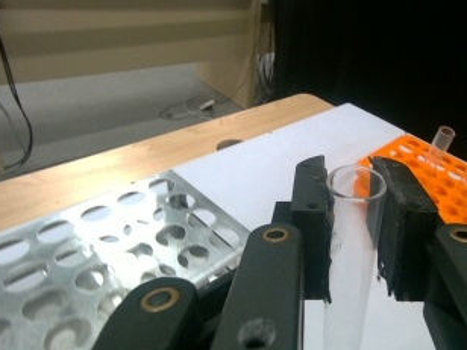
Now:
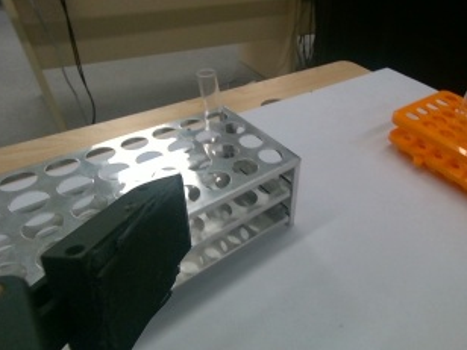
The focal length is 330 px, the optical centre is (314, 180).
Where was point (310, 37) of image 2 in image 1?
[270, 55]
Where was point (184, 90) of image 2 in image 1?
[136, 109]
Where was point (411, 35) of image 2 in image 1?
[370, 61]
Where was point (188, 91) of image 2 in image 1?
[141, 111]
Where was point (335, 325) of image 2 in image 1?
out of view
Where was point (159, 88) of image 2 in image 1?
[109, 107]
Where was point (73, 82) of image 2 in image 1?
[5, 103]
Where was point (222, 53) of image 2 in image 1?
[178, 70]
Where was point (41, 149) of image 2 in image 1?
out of view
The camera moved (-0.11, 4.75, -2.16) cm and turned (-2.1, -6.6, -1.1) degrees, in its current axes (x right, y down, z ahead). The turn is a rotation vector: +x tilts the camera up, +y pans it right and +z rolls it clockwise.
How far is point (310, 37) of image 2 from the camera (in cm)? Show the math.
In image 1: (270, 55)
Lens distortion: small
Without the rotation = (270, 55) rotated by (2.1, 6.6, 1.1) degrees = (310, 42)
Shift in y = 42 - 37 = 5 px, too small to triangulate
Depth by eye ≈ 184.6 cm
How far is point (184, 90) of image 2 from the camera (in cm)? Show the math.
In image 1: (136, 109)
Lens distortion: small
Without the rotation = (136, 109) rotated by (2.1, 6.6, 1.1) degrees = (183, 97)
Shift in y = 97 - 90 = 7 px, too small to triangulate
Depth by eye ≈ 190.3 cm
